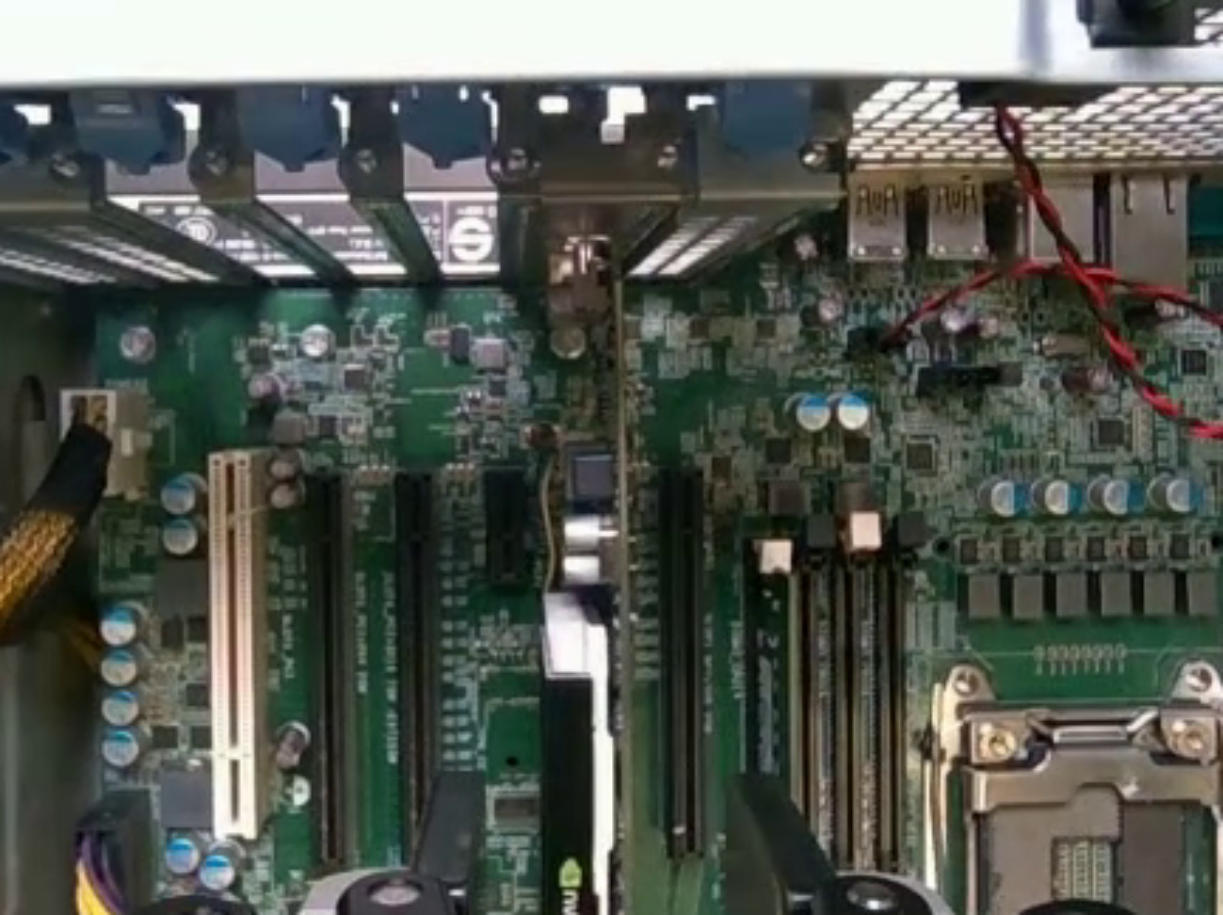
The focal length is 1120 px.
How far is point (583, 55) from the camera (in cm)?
11.1
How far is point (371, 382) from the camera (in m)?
0.26
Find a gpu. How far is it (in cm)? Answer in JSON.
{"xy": [577, 831], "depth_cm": 18.6}
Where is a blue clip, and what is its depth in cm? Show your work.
Pixel: (131, 128)
Edges: (77, 132), (185, 132)
Span in pixels = 185 - 77 = 108 px
Real span ≈ 1.3 cm
Distance = focal length × real span / span in pixels = 1120 × 1.3 / 108 = 13.5 cm
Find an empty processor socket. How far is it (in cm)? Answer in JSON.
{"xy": [1088, 783], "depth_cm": 25.6}
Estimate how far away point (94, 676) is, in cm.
26.4
